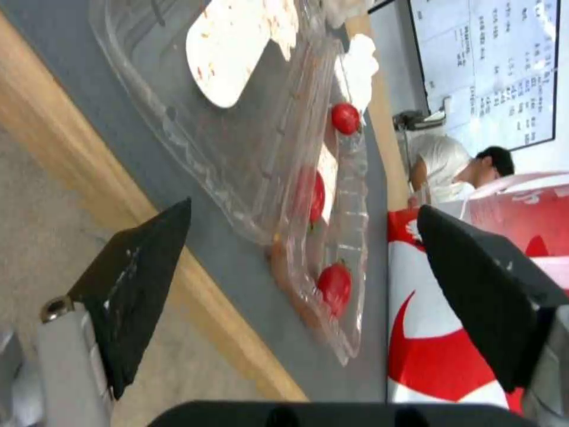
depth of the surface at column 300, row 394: 0.19m
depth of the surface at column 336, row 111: 0.29m
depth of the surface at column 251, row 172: 0.17m
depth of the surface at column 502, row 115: 2.76m
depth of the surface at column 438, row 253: 0.11m
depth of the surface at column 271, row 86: 0.21m
